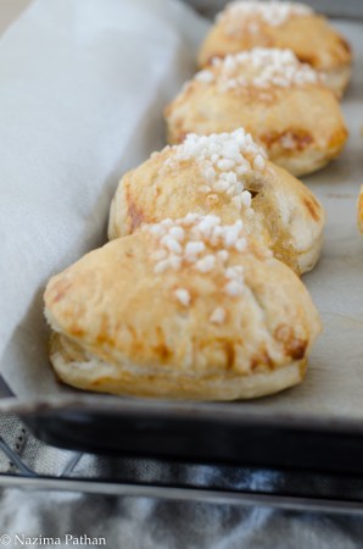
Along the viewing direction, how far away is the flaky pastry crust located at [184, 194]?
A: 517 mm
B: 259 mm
A: 517 mm
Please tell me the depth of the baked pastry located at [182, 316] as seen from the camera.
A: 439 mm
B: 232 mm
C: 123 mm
A: 439 mm
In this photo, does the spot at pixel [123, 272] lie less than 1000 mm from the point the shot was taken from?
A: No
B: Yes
B: Yes
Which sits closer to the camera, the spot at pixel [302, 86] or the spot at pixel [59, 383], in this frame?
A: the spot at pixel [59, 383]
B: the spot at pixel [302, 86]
A: the spot at pixel [59, 383]
